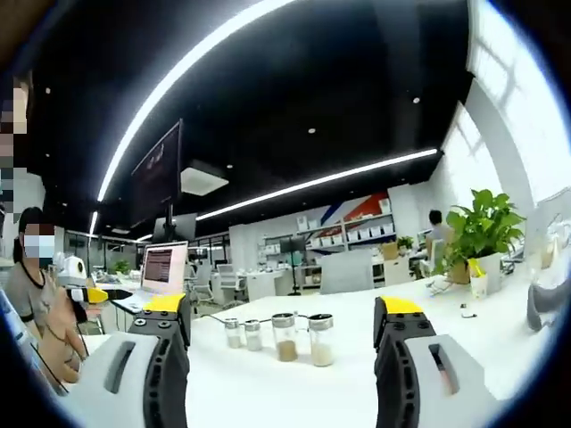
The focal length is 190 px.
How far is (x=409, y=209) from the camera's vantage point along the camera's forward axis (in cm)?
435.2

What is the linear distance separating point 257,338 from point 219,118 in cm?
241.5

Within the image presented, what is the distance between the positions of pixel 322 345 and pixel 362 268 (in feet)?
3.89

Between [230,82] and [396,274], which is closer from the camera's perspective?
[230,82]

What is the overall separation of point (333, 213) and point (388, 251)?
9.826 ft

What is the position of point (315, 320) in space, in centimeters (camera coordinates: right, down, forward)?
(6.6, 22.5, 34.5)

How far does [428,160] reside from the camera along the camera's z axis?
358.4 cm

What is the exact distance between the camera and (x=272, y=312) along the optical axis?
84.2cm

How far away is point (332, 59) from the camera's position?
4.712ft

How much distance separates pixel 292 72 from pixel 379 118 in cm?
162.6

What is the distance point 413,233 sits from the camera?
13.542 ft

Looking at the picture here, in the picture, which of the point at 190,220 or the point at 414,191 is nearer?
the point at 190,220

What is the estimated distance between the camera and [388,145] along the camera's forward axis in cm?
314.2

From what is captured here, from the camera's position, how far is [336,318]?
2.047 feet

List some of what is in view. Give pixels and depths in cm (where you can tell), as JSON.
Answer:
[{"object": "seasoning bottles", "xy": [277, 334], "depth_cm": 37.8}, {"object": "white table", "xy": [268, 392]}]

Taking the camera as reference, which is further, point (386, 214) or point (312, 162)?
point (386, 214)

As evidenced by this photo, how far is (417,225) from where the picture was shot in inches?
162.44

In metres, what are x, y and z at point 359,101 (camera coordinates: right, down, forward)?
(1.025, -1.528, 2.079)
